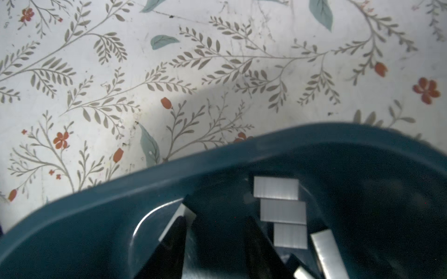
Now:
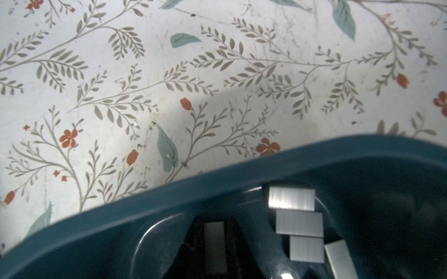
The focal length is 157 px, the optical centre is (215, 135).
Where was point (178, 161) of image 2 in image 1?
[160, 157]
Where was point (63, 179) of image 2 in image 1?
[58, 177]
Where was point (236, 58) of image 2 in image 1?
[213, 56]
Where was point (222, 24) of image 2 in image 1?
[200, 24]
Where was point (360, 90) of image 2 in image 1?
[337, 81]
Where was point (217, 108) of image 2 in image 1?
[195, 106]
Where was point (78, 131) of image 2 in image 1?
[69, 133]
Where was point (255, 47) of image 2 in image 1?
[231, 44]
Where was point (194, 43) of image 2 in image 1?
[173, 44]
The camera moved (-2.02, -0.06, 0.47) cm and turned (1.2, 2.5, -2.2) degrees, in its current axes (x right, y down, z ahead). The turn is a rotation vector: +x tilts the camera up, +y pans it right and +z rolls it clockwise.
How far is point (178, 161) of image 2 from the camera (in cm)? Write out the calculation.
Same point in image 1: (160, 157)
Lens distortion: small
Corrected for the turn = (160, 157) rotated by (-1.2, -2.5, 2.2) degrees = (151, 158)
Shift in x = 151 - 178 = -27 px
Pixels from centre = 151 - 215 = -64 px
Depth = (focal length * move right - pixels from centre * move ahead) / shift = (157 * (-2.02) - (-64) * 0.47) / (-27) = (-317.14 - (-30.08)) / (-27) = -287.06 / (-27) = 10.6 cm
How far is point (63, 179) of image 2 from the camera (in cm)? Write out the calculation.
Same point in image 1: (58, 177)
Lens distortion: small
Corrected for the turn = (58, 177) rotated by (-1.2, -2.5, 2.2) degrees = (41, 176)
Shift in x = 41 - 63 = -22 px
Pixels from centre = 41 - 215 = -174 px
Depth = (focal length * move right - pixels from centre * move ahead) / shift = (157 * (-2.02) - (-174) * 0.47) / (-22) = (-317.14 - (-81.78)) / (-22) = -235.36 / (-22) = 10.7 cm
